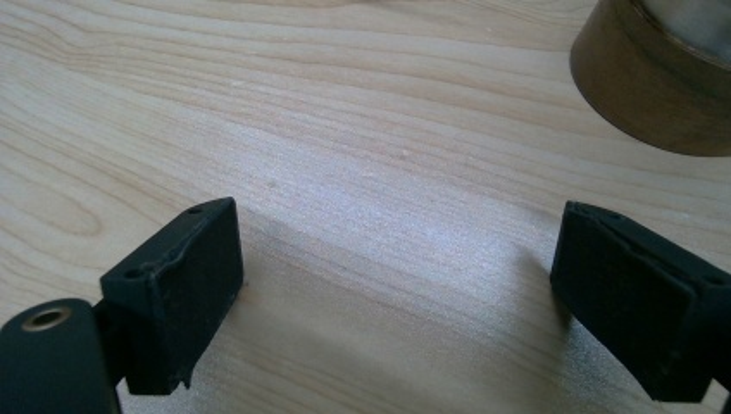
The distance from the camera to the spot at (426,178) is 11.5 centimeters.
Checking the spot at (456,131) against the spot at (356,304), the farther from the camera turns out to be the spot at (456,131).
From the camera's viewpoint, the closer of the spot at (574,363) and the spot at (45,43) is the spot at (574,363).
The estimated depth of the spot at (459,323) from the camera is 9.6 centimeters.
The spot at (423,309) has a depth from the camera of 9.7 centimeters.
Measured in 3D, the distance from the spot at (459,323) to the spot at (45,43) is 17.7 centimeters.
